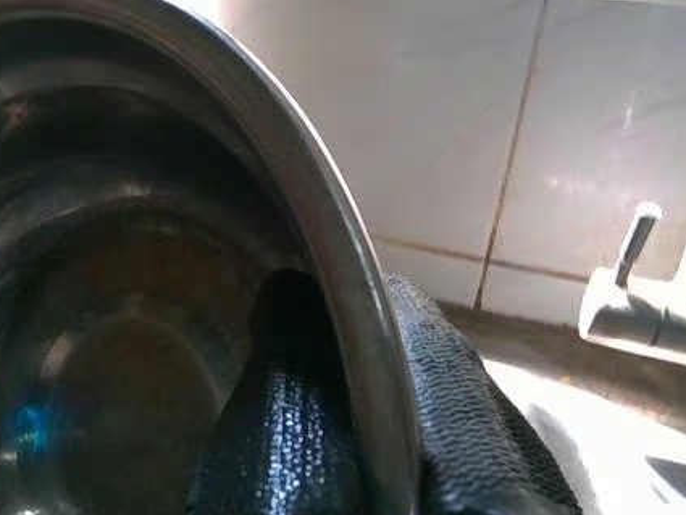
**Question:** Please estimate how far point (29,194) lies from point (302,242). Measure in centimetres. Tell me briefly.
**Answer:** About 8.6 cm.

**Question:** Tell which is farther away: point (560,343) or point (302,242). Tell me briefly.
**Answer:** Point (560,343) is more distant.

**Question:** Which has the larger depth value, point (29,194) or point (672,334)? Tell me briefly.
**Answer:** My answer is point (672,334).

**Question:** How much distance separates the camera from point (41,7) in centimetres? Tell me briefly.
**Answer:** About 8.1 cm.

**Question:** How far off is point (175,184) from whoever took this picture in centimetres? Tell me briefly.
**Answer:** I'd say 12.0 cm.

